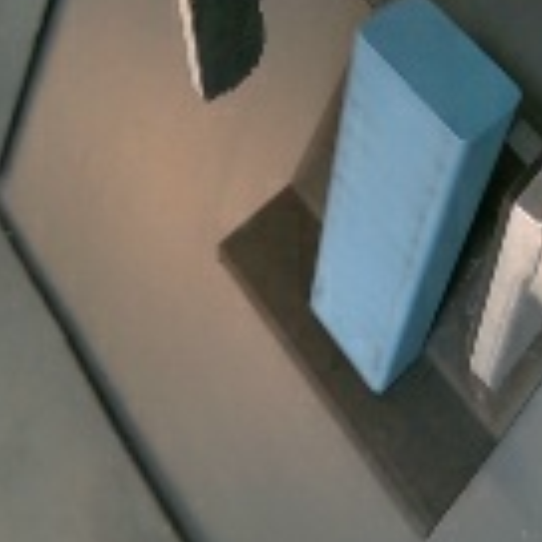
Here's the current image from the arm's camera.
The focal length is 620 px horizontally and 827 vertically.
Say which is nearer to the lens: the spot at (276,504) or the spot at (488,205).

The spot at (488,205)

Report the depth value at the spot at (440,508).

21 cm

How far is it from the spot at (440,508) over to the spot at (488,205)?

8 cm

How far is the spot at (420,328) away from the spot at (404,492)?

4 cm

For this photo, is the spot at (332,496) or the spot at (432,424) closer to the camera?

The spot at (432,424)

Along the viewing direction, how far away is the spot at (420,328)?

21 cm

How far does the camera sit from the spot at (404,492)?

22 cm

